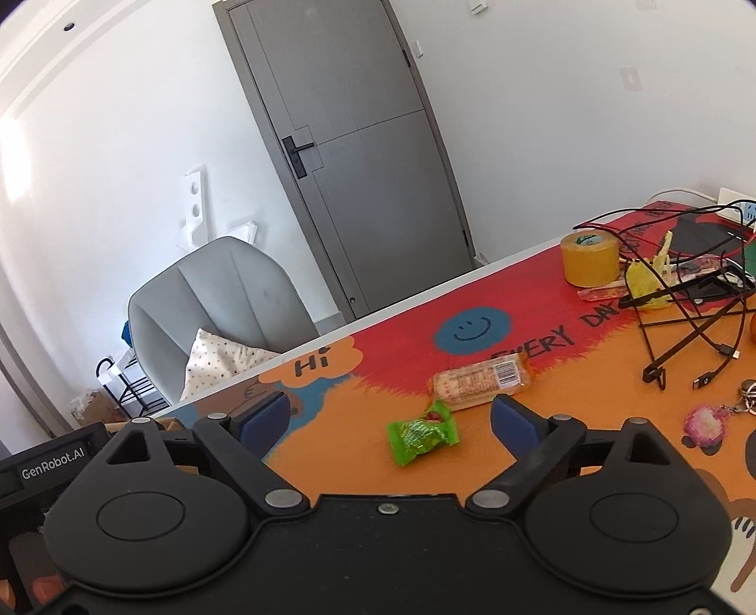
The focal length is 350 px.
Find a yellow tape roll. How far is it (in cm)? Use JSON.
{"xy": [590, 259], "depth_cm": 37.5}
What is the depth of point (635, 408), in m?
0.236
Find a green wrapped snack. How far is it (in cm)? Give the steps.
Pixel: (422, 430)
Opposite edges: (390, 446), (454, 418)
Size in the image = sqrt((454 - 390)^2 + (446 - 418)^2) = 70 px
Actual size: about 5.9 cm
Distance = focal length * actual size / size in the image = 350 * 5.9 / 70 = 29.5 cm
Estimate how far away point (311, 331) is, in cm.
95.4
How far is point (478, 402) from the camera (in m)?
0.306
